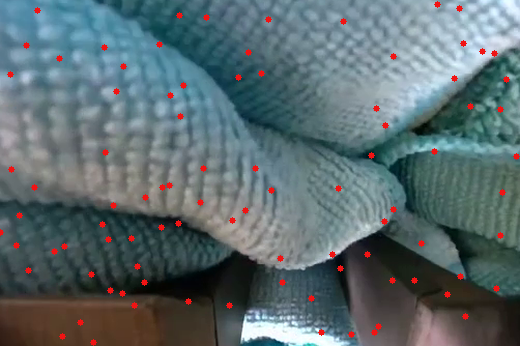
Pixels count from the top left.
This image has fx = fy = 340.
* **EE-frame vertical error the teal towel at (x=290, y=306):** 0.3 inches down
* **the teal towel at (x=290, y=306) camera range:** 3.5 inches
